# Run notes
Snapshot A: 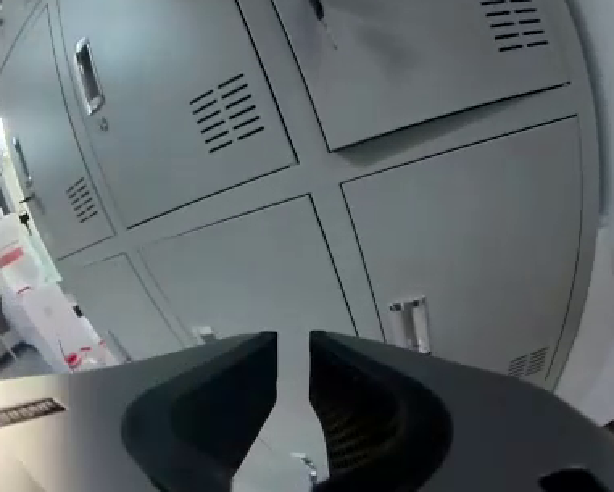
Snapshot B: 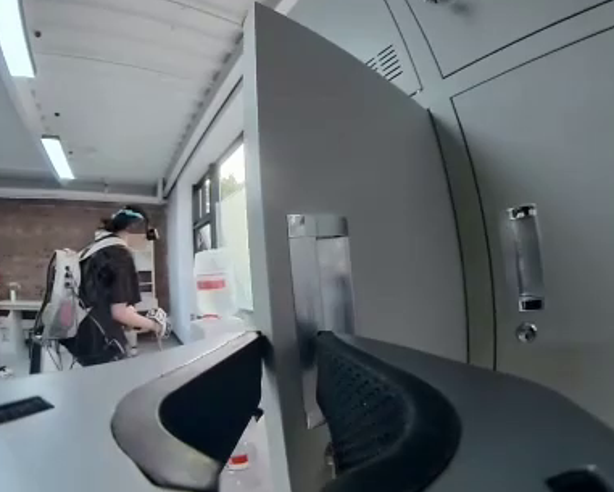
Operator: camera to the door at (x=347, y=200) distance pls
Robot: roughly 13.5 cm
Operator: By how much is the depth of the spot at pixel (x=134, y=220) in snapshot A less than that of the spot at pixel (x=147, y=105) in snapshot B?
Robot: 158.4 cm
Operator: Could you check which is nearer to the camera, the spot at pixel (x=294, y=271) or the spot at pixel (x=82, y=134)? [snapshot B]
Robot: the spot at pixel (x=294, y=271)
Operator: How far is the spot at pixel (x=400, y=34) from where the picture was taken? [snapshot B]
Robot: roughly 27.0 cm
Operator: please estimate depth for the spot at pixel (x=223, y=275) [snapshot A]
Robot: roughly 29.3 cm
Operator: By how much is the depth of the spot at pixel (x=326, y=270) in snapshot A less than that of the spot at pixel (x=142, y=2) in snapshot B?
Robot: 61.7 cm
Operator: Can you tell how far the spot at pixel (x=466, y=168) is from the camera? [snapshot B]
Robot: roughly 24.1 cm
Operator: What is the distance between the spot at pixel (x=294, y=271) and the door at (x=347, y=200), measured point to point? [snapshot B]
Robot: roughly 5.1 cm
